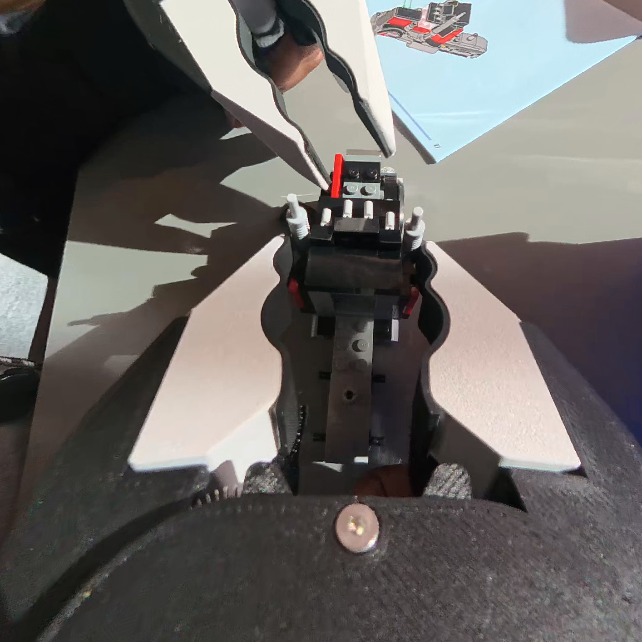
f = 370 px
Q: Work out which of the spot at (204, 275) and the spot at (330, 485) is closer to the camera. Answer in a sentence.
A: The spot at (204, 275) and the spot at (330, 485) differ in depth, and the closer of them is the spot at (330, 485).
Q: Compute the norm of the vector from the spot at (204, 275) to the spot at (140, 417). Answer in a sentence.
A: The direct distance between the spot at (204, 275) and the spot at (140, 417) works out to 15.7 centimetres.
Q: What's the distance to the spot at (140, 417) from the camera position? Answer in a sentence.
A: The camera is separated from the spot at (140, 417) by 7.5 centimetres.
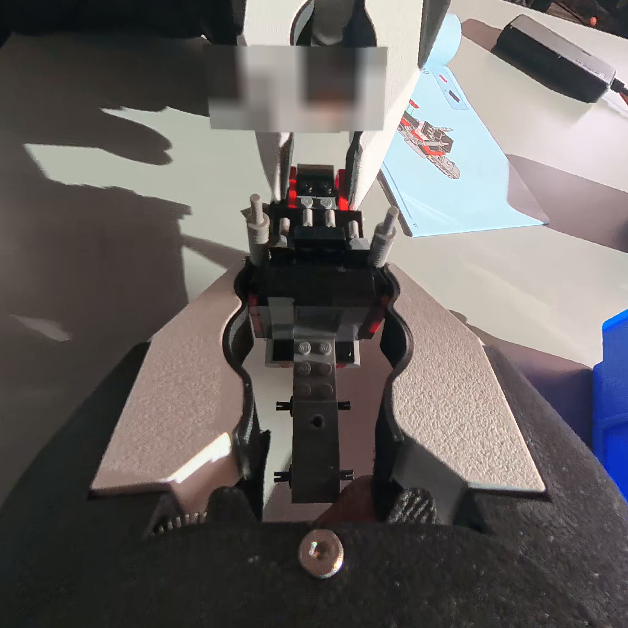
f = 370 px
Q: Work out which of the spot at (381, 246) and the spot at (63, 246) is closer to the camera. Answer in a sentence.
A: The spot at (381, 246) and the spot at (63, 246) differ in depth, and the closer of them is the spot at (381, 246).
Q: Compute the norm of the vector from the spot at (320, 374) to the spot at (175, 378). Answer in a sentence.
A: The direct distance between the spot at (320, 374) and the spot at (175, 378) works out to 5.5 centimetres.
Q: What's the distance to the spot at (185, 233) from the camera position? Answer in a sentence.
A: The camera is separated from the spot at (185, 233) by 19.8 centimetres.
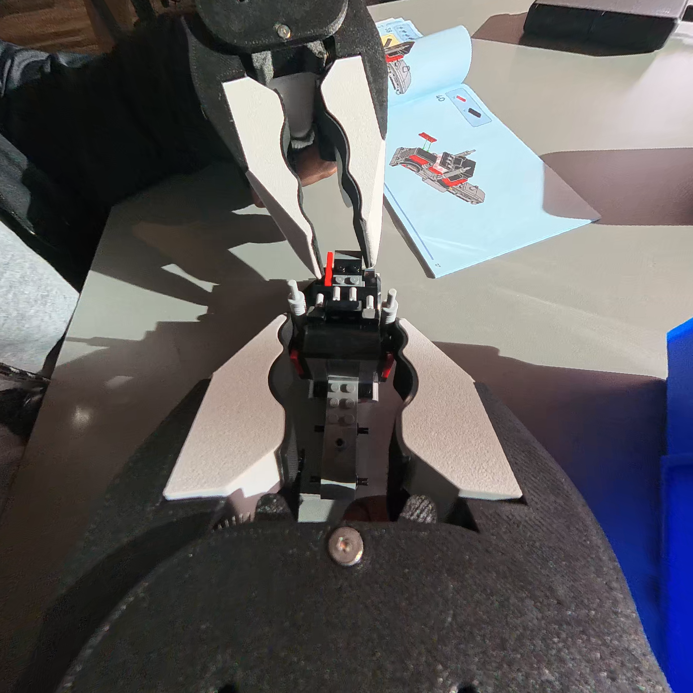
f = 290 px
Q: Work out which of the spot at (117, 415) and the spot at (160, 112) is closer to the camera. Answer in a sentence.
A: The spot at (117, 415) and the spot at (160, 112) differ in depth, and the closer of them is the spot at (117, 415).
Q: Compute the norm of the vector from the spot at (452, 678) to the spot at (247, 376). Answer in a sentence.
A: The direct distance between the spot at (452, 678) and the spot at (247, 376) works out to 7.9 centimetres.
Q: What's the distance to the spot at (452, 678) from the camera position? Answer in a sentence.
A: The camera is separated from the spot at (452, 678) by 3.8 centimetres.
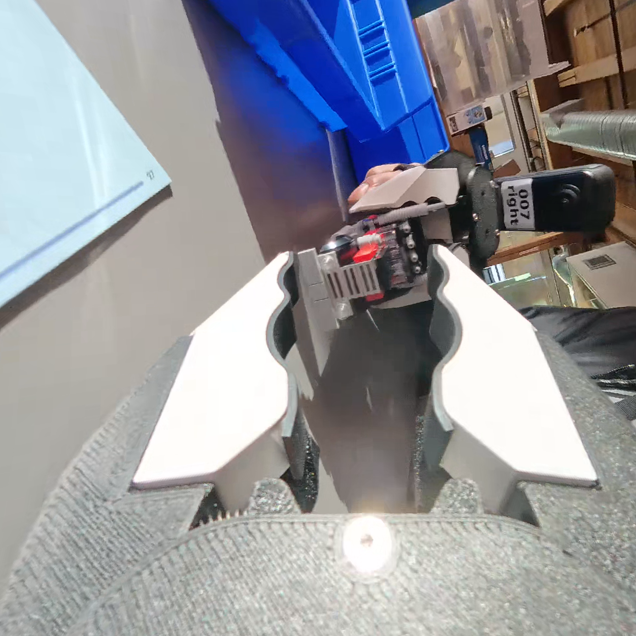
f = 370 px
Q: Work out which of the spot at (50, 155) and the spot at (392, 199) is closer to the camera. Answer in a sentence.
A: The spot at (50, 155) and the spot at (392, 199) differ in depth, and the closer of them is the spot at (50, 155).
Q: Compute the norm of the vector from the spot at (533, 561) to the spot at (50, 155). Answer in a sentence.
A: The direct distance between the spot at (533, 561) and the spot at (50, 155) works out to 14.5 centimetres.
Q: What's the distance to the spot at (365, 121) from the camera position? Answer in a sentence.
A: The camera is separated from the spot at (365, 121) by 31.1 centimetres.
